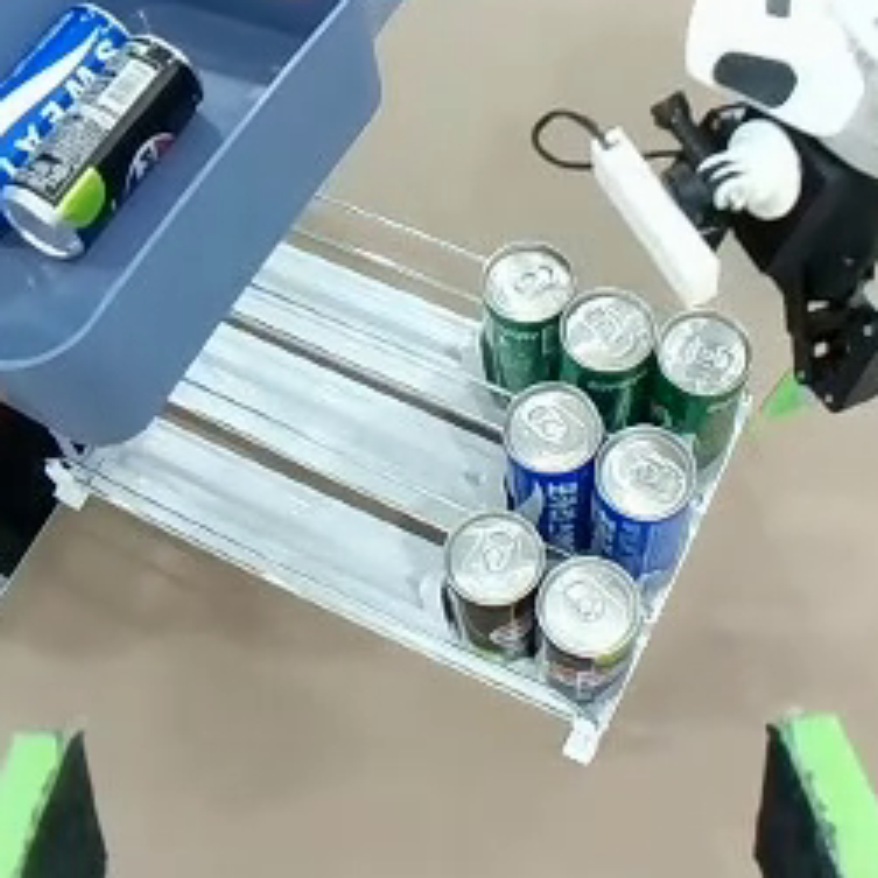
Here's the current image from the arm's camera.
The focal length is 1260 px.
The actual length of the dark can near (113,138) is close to 0.121 meters.
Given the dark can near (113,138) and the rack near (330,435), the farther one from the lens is the rack.
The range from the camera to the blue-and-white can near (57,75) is 0.614 meters.
